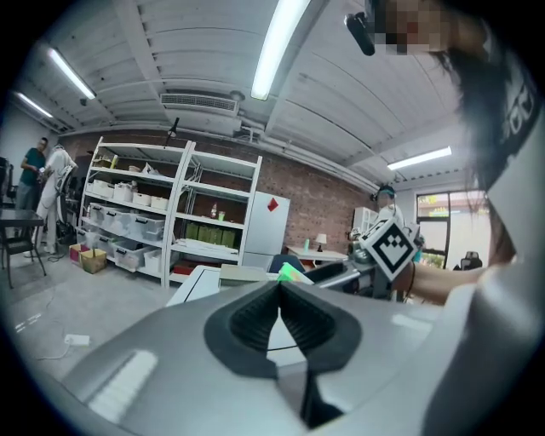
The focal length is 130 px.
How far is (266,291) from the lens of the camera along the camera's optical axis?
8.3 centimetres

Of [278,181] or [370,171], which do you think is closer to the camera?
[278,181]

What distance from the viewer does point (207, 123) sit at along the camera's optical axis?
1737mm

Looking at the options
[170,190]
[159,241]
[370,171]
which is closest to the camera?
[159,241]

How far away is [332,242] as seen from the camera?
114.86 inches

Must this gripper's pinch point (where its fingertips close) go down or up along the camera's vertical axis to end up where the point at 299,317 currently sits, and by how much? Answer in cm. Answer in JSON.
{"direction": "down", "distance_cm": 1.9}

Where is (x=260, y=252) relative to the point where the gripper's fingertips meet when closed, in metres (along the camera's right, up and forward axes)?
(-0.223, -0.431, 1.642)

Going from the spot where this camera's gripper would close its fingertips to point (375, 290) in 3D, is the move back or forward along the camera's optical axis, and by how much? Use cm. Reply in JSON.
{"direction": "forward", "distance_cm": 3.1}

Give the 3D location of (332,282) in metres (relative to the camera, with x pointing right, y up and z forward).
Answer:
(0.077, -0.088, 0.156)

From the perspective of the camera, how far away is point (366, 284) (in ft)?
0.477

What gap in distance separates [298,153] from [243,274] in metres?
2.347

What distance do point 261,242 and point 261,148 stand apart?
183.1 cm

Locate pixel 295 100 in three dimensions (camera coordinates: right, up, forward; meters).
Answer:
(0.297, 1.716, 1.481)

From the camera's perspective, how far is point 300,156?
231.1 centimetres

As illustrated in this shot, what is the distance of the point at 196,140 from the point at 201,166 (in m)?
0.631

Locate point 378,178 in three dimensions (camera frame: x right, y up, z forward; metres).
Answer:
(2.947, 1.135, 3.017)

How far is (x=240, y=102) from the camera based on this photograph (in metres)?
1.614

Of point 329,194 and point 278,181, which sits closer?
point 278,181

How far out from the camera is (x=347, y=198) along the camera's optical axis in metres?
3.035

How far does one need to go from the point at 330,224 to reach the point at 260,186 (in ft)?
6.012

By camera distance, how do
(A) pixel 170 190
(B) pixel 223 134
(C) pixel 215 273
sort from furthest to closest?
(B) pixel 223 134 > (A) pixel 170 190 > (C) pixel 215 273

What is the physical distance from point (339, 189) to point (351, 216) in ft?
2.613

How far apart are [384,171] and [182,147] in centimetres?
463.2

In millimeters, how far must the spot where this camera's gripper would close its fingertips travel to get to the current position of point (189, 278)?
620

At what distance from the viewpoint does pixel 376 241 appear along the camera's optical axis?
14.6 centimetres

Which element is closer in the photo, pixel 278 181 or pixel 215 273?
pixel 215 273

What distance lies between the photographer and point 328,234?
9.436 feet
